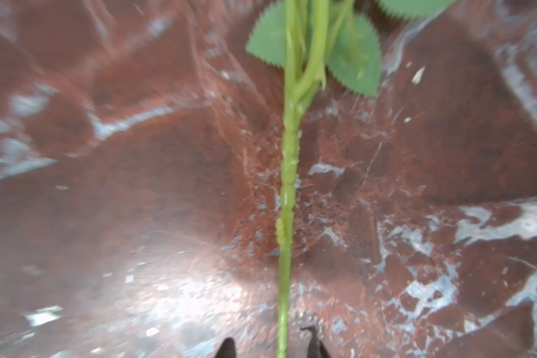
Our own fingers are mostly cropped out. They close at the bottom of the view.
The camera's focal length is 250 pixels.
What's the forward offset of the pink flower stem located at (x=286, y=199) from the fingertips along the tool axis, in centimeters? 3.3cm.
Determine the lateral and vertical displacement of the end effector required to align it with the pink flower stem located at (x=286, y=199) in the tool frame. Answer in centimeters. Right: 0.6cm, up: 4.3cm.
